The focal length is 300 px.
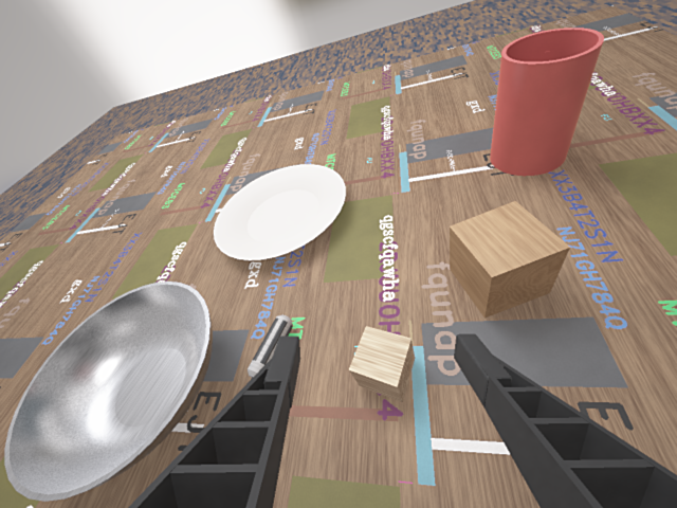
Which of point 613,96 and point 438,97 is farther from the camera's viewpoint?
point 438,97

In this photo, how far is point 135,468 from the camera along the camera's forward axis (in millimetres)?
211

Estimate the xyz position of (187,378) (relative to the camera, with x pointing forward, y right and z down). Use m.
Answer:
(0.242, -0.121, 0.100)

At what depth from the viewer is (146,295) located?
0.274 metres

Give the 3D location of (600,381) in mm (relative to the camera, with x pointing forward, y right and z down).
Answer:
(173, 150, 73)

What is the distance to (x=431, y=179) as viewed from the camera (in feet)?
1.078

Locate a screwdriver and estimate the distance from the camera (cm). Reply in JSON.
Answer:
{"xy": [270, 343], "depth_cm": 22.9}

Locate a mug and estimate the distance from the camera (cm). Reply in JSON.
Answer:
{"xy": [542, 98], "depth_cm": 24.1}

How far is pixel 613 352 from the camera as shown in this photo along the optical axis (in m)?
0.180

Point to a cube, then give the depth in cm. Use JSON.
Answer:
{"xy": [505, 258], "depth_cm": 18.4}

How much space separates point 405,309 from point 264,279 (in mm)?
140

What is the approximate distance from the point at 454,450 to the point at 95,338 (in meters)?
0.297

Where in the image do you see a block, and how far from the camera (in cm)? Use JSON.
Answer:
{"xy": [383, 363], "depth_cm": 18.2}

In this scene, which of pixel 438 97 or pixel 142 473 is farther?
pixel 438 97

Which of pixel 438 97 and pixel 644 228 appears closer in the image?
pixel 644 228

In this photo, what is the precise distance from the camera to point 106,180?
1.915ft

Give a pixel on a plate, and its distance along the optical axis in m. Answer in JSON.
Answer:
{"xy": [279, 212], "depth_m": 0.357}

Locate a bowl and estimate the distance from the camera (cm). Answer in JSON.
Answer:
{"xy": [110, 392], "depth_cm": 25.3}

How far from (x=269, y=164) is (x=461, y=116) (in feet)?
0.898

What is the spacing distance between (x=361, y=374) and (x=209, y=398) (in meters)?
0.128

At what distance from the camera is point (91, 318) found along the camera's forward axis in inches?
10.37

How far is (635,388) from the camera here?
16.6cm

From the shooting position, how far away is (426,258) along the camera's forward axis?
0.261 meters
